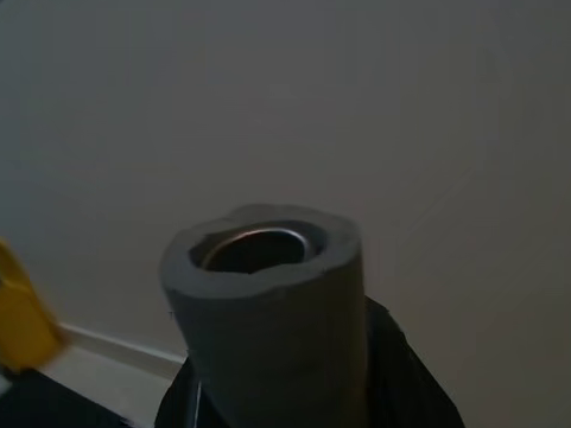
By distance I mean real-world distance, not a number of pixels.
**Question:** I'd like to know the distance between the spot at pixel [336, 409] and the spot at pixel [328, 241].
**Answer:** 2.3 centimeters

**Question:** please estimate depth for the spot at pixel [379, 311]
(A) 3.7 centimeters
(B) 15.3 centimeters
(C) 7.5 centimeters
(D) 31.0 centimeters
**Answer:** C

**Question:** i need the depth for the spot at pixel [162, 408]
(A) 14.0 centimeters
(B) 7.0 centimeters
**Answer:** B

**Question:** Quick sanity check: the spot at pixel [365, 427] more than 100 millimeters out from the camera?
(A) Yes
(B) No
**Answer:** B

